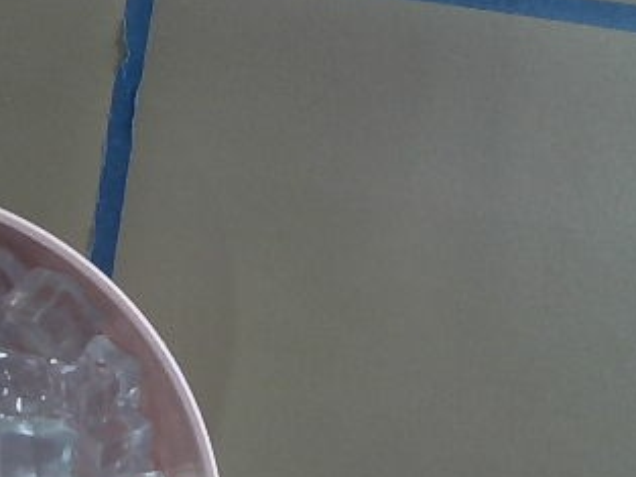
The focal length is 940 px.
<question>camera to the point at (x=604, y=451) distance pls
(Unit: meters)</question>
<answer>about 0.379 m</answer>
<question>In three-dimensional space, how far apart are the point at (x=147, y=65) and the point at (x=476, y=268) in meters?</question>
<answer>about 0.146 m</answer>
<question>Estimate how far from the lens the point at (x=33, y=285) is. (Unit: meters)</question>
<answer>about 0.292 m</answer>
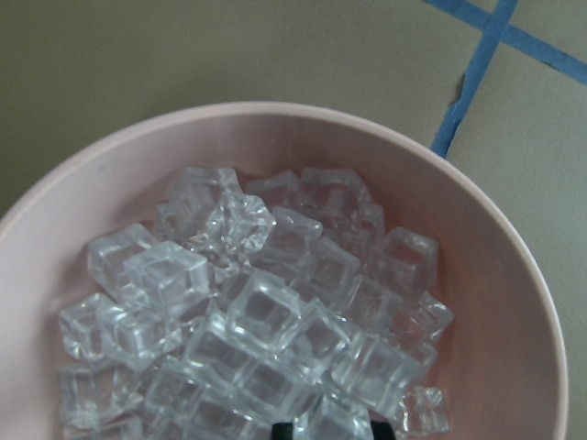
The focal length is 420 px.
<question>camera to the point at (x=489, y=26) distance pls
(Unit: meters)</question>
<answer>about 0.226 m</answer>
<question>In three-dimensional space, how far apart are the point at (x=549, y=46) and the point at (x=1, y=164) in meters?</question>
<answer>about 0.294 m</answer>
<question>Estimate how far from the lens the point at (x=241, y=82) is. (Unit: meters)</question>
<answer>about 0.218 m</answer>
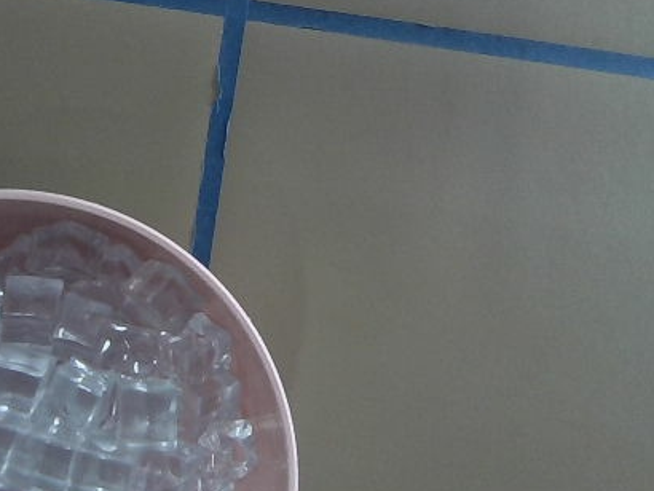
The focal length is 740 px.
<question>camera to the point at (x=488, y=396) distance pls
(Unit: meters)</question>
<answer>about 0.367 m</answer>
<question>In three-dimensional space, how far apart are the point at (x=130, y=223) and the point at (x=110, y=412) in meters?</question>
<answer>about 0.089 m</answer>
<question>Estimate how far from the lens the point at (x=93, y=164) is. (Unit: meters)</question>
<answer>about 0.342 m</answer>
